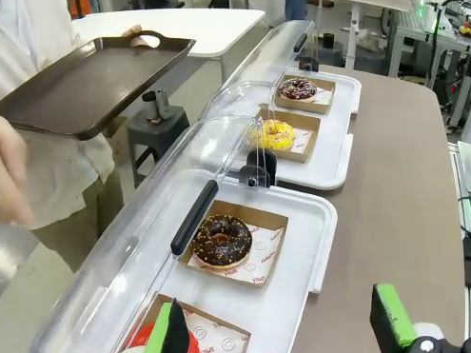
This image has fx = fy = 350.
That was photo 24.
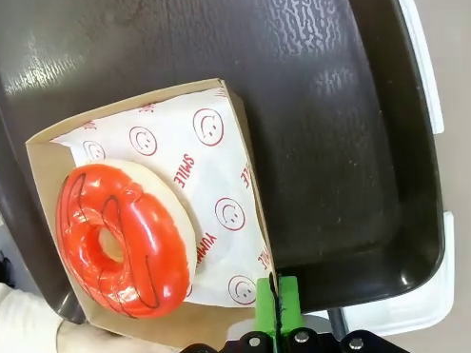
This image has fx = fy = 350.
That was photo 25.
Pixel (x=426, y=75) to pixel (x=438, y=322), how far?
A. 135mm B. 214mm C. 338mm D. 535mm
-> C. 338mm
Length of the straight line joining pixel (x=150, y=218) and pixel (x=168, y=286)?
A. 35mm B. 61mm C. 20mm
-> A. 35mm
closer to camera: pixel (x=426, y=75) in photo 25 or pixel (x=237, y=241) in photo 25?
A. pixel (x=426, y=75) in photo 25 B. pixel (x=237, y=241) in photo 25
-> B. pixel (x=237, y=241) in photo 25
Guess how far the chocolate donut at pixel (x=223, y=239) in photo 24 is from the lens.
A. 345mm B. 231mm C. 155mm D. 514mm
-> D. 514mm
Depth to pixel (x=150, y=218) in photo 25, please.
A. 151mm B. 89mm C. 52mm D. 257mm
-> A. 151mm
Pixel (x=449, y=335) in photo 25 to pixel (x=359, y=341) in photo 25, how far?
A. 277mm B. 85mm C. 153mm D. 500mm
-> D. 500mm
